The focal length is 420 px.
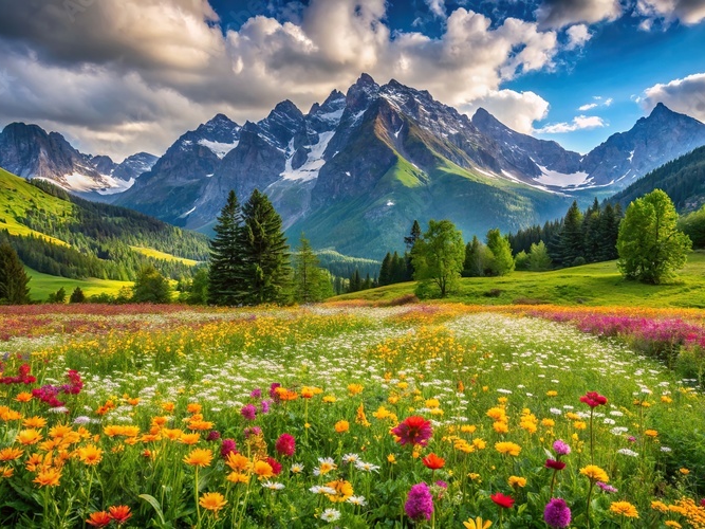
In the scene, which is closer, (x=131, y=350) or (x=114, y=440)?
(x=114, y=440)

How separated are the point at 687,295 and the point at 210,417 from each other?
4567 cm

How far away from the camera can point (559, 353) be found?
1128 centimetres

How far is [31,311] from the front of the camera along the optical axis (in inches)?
1046

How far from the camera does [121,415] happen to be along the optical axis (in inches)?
189

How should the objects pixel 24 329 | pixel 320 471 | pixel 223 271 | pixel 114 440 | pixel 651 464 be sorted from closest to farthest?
pixel 320 471, pixel 114 440, pixel 651 464, pixel 24 329, pixel 223 271

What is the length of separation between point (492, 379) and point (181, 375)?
21.2 feet

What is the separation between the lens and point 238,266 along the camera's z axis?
41.3 meters

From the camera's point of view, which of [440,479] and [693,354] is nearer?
[440,479]

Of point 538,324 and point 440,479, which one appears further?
point 538,324

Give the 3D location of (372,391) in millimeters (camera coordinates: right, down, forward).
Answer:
(306, 1891, 6273)

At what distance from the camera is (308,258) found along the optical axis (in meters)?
56.7

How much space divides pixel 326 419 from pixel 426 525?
245cm

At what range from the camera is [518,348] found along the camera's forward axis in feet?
37.6

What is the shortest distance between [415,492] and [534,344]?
441 inches

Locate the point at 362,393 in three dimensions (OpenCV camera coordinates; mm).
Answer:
(149, 1895, 6239)

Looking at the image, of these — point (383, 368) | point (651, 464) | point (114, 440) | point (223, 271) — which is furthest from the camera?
point (223, 271)

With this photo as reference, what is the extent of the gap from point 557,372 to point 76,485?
343 inches

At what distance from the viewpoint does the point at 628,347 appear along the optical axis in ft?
43.6

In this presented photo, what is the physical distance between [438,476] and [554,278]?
56840 millimetres

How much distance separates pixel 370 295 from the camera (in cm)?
6337

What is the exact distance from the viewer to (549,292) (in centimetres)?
4552

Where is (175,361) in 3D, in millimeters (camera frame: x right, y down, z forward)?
(-4366, 2412, 10696)
